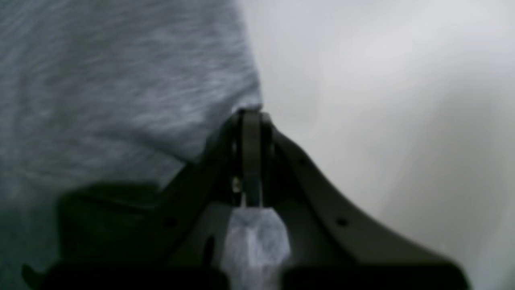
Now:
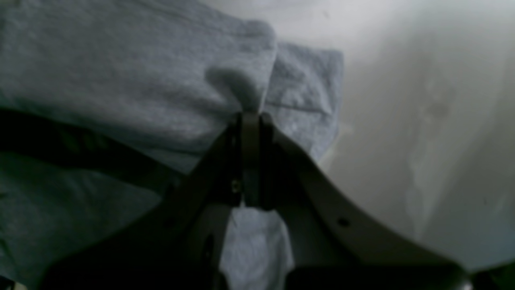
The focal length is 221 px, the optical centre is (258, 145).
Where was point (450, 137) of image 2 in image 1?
out of view
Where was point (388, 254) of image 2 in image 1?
on the gripper
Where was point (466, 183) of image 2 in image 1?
out of view
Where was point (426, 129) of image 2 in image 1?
out of view
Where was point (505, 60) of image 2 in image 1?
out of view
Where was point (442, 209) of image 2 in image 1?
out of view
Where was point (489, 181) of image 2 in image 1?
out of view
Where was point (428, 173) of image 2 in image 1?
out of view
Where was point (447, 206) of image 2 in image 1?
out of view
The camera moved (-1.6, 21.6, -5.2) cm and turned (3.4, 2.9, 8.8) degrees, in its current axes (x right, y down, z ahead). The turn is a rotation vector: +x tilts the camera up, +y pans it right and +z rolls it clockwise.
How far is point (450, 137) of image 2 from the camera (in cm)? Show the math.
Match in image 1: out of view, so can't triangulate
Depth by eye: about 29.5 cm
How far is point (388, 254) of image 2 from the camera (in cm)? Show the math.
Match in image 1: it moves with the camera, so can't triangulate
Depth by eye: about 4.7 cm
